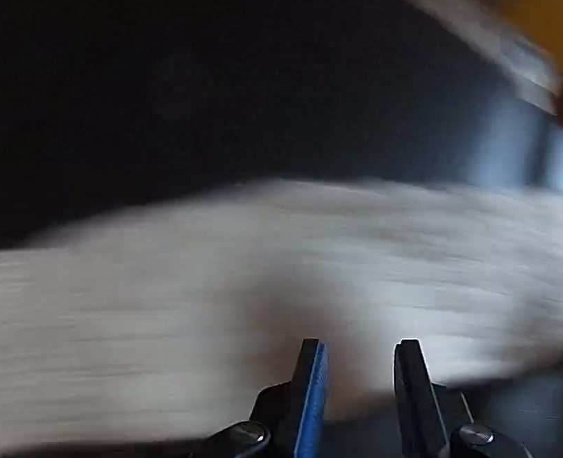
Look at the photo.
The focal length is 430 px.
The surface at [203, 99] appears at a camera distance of 0.267 m.
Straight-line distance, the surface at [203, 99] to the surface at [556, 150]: 0.355 m.
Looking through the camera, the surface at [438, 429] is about 0.084 m away.
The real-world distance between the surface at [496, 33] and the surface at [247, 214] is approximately 0.681 m.
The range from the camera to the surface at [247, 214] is 0.232 m.
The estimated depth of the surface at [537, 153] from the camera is 0.360 m.
